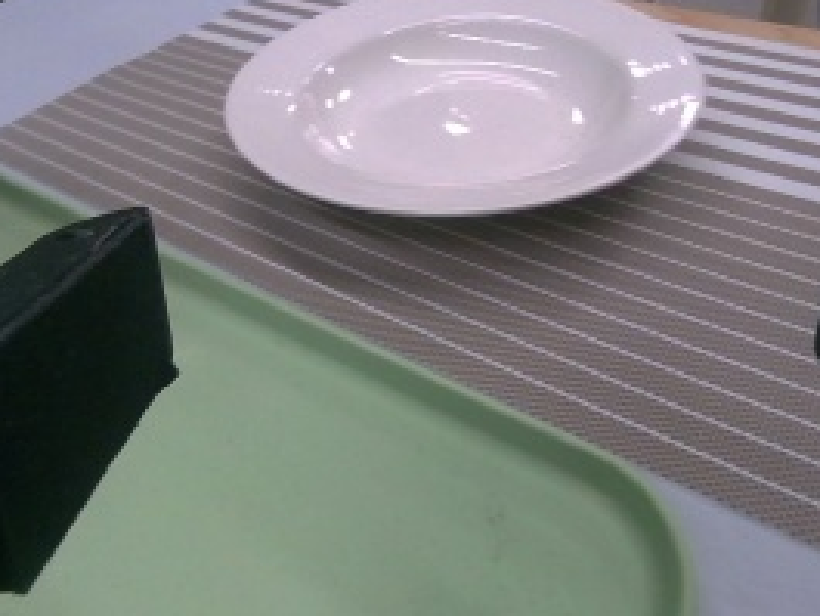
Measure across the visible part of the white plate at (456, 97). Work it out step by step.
True span ≈ 20.5 cm
Edges: (227, 100), (700, 100)
Span in the image = 700 − 227 = 473 px
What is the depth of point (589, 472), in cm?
18.3
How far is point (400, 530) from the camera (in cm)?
17.9
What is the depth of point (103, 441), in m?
0.067
